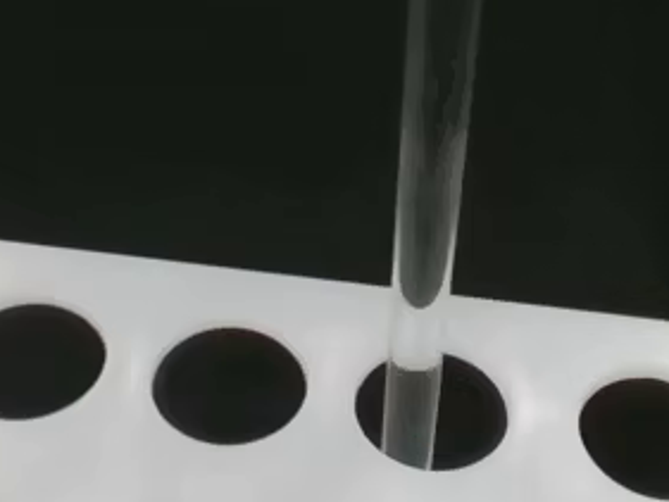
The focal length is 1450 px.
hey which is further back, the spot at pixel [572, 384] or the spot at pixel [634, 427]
The spot at pixel [634, 427].

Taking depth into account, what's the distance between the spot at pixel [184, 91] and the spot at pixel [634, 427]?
5.9 in.

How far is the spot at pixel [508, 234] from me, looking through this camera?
13.4 in.

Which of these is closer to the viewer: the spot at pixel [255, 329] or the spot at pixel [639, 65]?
The spot at pixel [255, 329].

